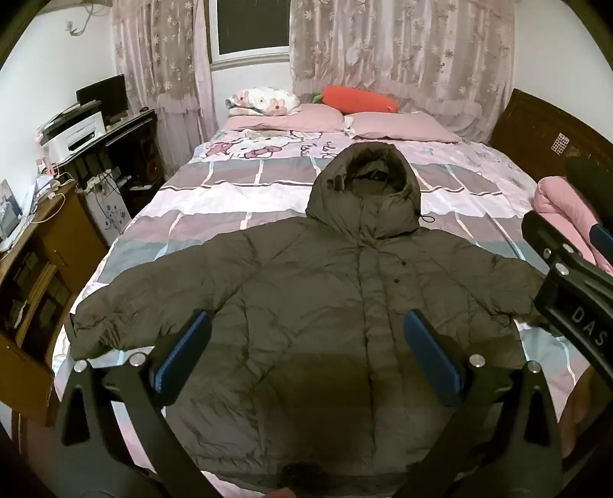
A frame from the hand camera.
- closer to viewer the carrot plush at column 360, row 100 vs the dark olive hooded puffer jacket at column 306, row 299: The dark olive hooded puffer jacket
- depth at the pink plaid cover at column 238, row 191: 69.7 cm
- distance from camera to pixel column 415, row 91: 124.7 cm
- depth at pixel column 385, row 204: 48.9 cm
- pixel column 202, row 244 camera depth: 48.0 cm
